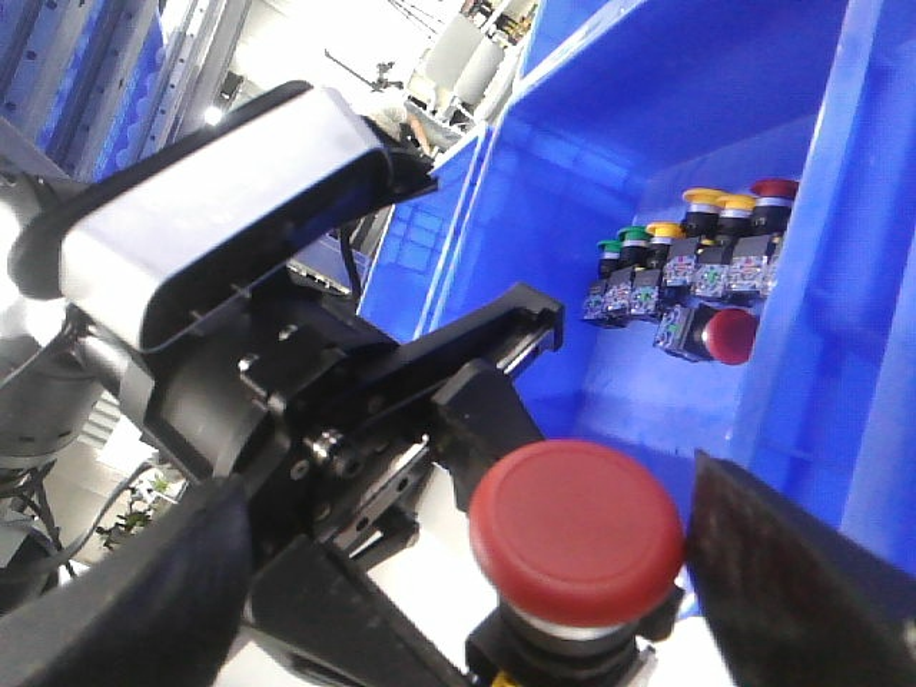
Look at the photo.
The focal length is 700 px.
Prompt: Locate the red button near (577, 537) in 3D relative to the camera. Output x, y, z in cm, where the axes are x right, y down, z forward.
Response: (1.8, 3.4, 11.4)

